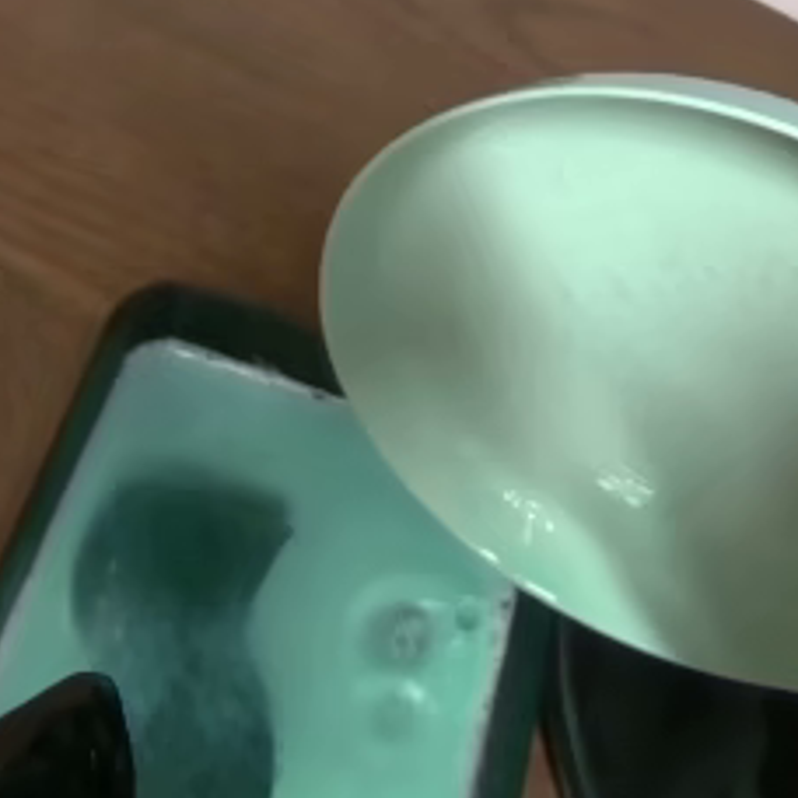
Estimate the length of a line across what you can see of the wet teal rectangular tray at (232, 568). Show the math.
True size: about 19.9 cm
Edges: (4, 553), (521, 786)
Apparent size = sqrt((521 - 4)^2 + (786 - 553)^2) = 567 px
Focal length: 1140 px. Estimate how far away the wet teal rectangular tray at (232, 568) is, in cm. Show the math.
Depth = focal length * true size / apparent size = 1140 * 19.9 / 567 = 40.0 cm
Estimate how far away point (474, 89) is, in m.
0.56
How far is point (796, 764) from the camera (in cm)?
47.3
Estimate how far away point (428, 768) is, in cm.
41.0
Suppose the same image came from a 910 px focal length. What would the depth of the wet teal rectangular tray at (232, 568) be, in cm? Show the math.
Depth = focal length * true size / apparent size = 910 * 19.9 / 567 = 31.9 cm
